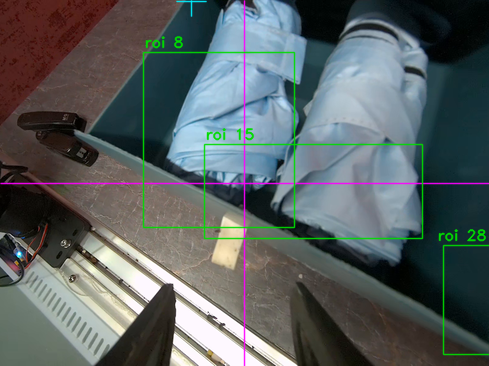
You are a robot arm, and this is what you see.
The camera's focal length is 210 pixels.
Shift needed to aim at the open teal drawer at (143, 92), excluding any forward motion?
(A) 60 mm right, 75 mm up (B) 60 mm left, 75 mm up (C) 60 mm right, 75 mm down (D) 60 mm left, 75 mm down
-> B
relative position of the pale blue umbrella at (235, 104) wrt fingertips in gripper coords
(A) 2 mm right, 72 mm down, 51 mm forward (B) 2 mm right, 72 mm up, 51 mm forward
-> B
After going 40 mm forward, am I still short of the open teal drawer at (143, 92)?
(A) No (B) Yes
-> B
